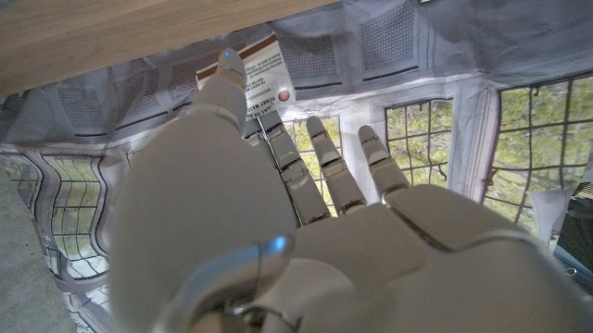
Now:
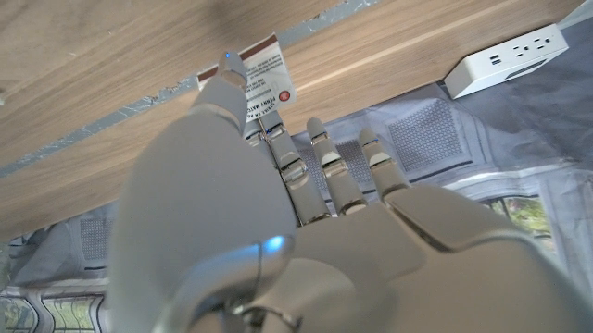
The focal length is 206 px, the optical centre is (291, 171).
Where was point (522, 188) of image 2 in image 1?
[444, 92]
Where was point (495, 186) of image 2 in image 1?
[428, 89]
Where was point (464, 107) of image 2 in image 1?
[426, 12]
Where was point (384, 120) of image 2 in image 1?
[357, 17]
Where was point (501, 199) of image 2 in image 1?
[429, 101]
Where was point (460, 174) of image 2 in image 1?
[407, 77]
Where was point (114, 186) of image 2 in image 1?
[92, 53]
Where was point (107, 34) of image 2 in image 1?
out of view
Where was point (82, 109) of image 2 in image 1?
out of view
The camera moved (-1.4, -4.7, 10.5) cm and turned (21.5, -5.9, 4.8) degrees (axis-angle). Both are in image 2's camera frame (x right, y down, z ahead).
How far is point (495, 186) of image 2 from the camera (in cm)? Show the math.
Match in image 1: (428, 89)
Lens distortion: small, but non-square pixels can throw off triangulation
Depth by eye ≈ 38.4 cm
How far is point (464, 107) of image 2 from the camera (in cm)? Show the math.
Match in image 1: (426, 12)
Lens distortion: small, but non-square pixels can throw off triangulation
Depth by eye ≈ 40.1 cm
